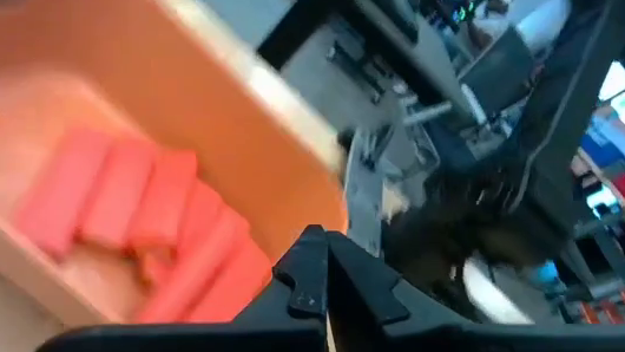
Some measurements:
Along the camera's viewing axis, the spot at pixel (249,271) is 0.211 metres out.
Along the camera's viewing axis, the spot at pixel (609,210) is 3.376 metres out.
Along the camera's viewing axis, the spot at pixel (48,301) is 0.149 metres out.
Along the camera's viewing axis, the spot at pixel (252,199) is 0.250 metres out.
